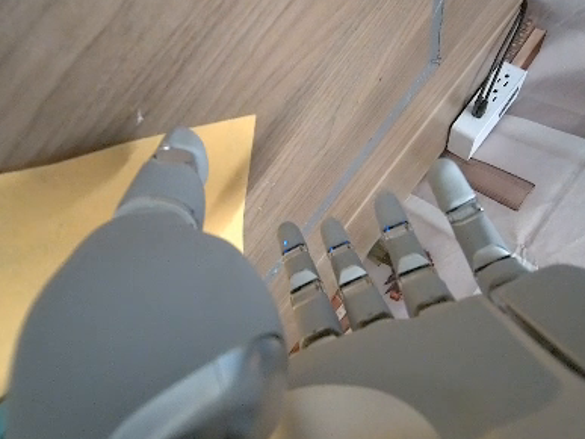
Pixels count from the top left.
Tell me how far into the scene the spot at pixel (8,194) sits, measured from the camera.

approximately 0.14 m

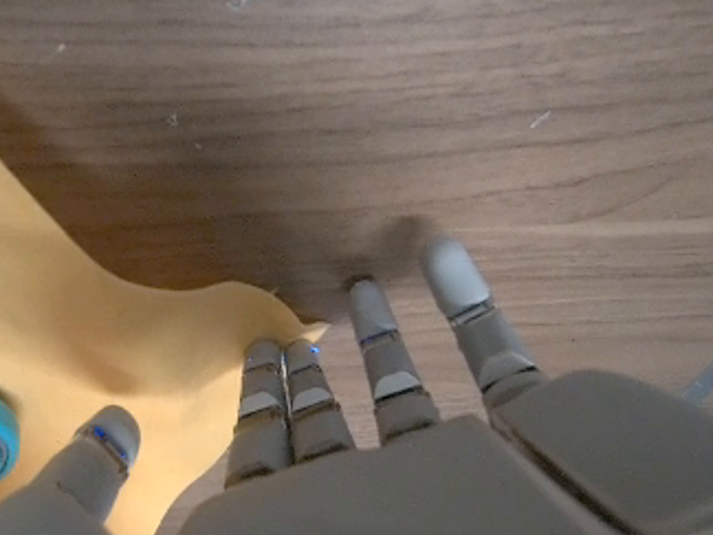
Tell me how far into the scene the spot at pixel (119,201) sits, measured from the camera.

approximately 0.12 m

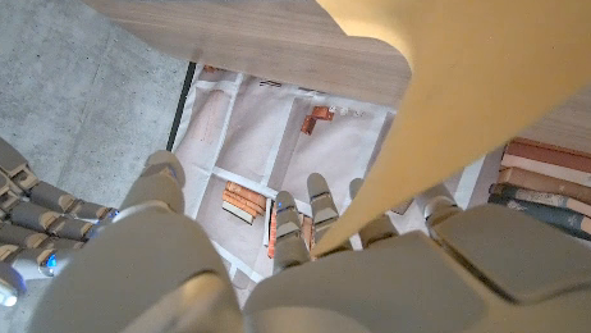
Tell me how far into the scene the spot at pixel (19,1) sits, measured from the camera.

approximately 0.64 m

